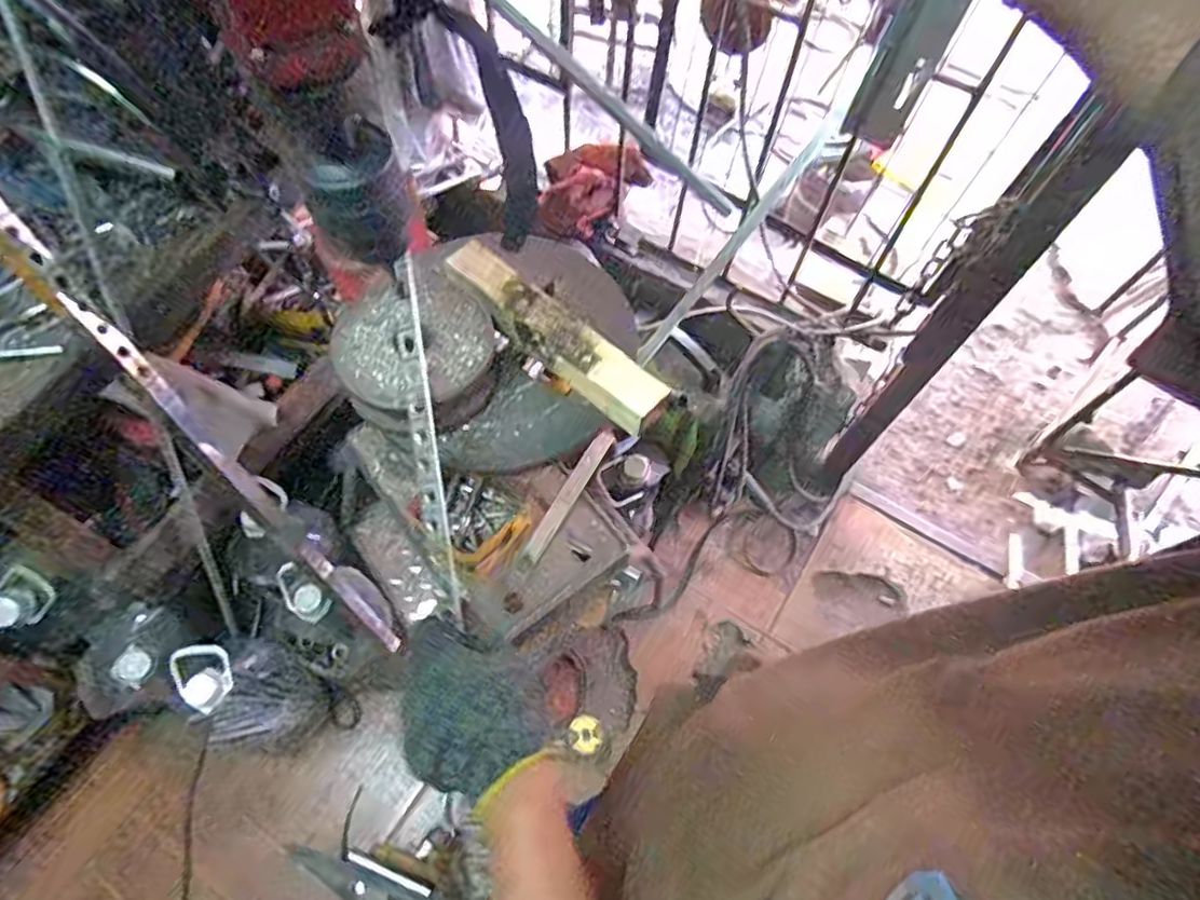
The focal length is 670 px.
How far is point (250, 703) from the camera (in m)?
1.038
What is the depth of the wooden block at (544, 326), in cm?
56.6
